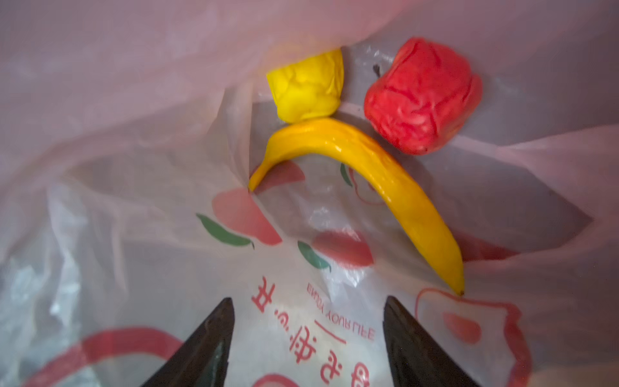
Which of the yellow ball at pixel column 308, row 87 or the red ball at pixel column 421, row 97 is the shorter distance from the camera? red ball
From the camera, how far is the yellow banana at pixel column 368, row 168? (in meters) Number only. 0.167
Need the farther of pixel column 389, row 107 and pixel column 261, row 115 from the camera. pixel column 261, row 115
What is the depth value of pixel column 358, row 195? (in meters) Number only. 0.191
